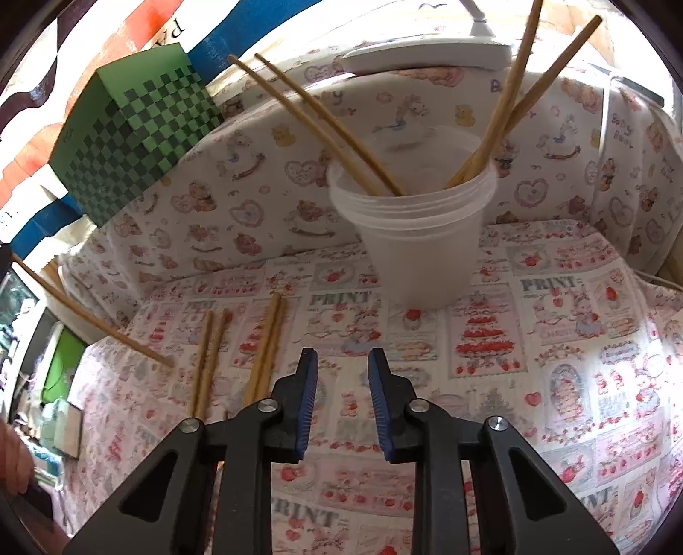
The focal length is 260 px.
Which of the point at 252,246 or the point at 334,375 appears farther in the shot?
the point at 252,246

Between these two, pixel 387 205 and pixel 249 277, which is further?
pixel 249 277

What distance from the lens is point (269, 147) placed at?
177 mm

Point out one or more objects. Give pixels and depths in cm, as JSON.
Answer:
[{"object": "translucent plastic cup", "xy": [423, 243], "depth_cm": 12.6}, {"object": "printed cloth", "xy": [555, 341], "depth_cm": 13.1}]

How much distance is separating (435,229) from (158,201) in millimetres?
266

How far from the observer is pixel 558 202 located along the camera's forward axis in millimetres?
172

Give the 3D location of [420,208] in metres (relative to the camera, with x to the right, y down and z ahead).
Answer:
(0.034, -0.034, 0.106)

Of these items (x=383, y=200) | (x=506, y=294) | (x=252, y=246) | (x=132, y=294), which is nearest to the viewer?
(x=383, y=200)

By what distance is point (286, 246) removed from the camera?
263 millimetres

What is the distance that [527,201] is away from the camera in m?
0.182

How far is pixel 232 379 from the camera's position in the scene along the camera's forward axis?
19.7 cm

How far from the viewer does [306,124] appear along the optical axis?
0.138 m

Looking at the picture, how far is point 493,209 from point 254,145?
8.23 inches

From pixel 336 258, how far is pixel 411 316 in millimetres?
98

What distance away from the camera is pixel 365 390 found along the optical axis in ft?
0.528

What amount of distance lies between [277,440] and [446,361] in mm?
125

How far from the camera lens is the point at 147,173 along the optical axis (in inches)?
6.59

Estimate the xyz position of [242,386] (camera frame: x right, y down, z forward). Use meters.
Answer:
(-0.079, 0.079, 0.190)
